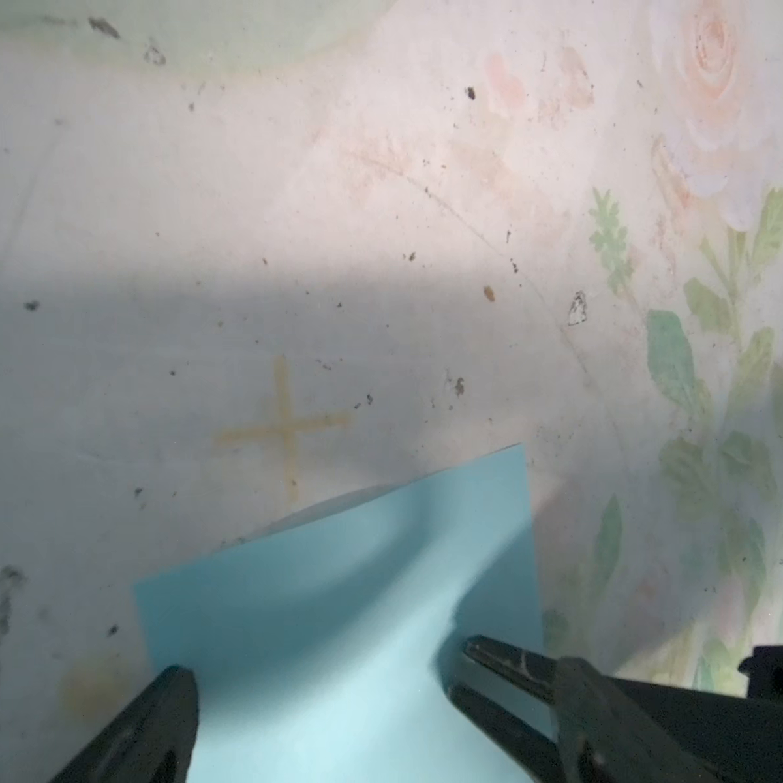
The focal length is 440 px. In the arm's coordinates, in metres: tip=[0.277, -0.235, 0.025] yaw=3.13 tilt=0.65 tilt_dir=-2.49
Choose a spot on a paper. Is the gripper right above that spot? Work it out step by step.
Paper: pixel (317, 624)
Where the gripper would land: (346, 636)
Gap right in the picture ≈ -0.007 m
Gap up in the picture ≈ 0.005 m
Picture right, in the arm's axes = (cos(yaw), sin(yaw)) = (cos(3.13), sin(3.13)) = (-1.000, 0.012)
Picture up, in the arm's axes = (-sin(yaw), cos(yaw)) = (-0.012, -1.000)
Move = gap right × picture right + gap up × picture up = -0.007 × (-1.000, 0.012) + 0.005 × (-0.012, -1.000) = (0.007, -0.005) m
New position = tip + move = (0.277, -0.235) + (0.007, -0.005) = (0.284, -0.240) m
Length of the move = √(0.007² + (-0.005)²) = 0.009 m
Lined up (within 0.02 m)? 0.009 < 0.02, so yes
